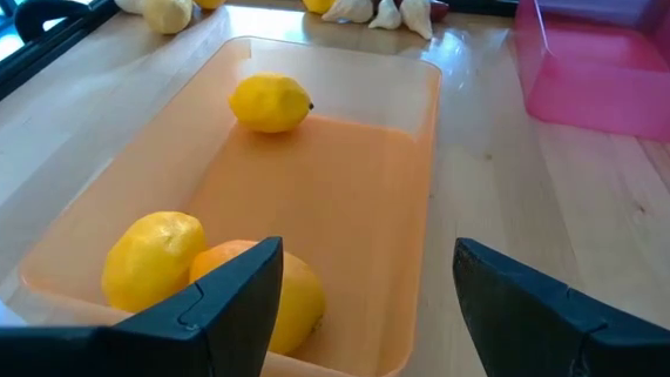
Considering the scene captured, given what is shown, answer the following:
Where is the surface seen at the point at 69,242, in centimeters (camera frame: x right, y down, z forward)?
(-14.6, 3.0, 20.7)

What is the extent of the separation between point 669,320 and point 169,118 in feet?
1.166

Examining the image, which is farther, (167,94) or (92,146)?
(167,94)

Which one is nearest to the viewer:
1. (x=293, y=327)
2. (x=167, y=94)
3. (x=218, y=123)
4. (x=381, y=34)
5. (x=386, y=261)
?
(x=293, y=327)

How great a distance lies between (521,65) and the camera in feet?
1.370

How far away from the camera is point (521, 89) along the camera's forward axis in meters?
0.402

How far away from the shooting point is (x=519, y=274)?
0.081 meters

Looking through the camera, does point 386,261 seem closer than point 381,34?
Yes

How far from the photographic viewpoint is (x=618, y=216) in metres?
0.286

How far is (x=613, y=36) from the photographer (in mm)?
487

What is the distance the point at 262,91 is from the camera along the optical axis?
31.5 centimetres

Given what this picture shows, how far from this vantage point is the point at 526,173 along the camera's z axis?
1.039 ft

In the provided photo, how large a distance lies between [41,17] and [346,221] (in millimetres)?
459

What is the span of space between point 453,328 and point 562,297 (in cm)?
17.2

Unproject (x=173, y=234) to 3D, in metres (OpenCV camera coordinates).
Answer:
(-0.089, 0.025, 0.207)

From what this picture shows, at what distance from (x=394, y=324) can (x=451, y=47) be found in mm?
366

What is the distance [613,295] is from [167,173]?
0.314 meters

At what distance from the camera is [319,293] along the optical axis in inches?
7.77

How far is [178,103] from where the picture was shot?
28.4 centimetres

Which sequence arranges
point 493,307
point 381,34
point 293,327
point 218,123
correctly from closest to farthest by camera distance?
1. point 493,307
2. point 293,327
3. point 218,123
4. point 381,34

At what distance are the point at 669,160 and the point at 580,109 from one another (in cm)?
8.6

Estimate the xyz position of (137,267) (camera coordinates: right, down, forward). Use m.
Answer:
(-0.102, 0.041, 0.195)

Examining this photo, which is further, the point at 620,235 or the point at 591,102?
the point at 591,102
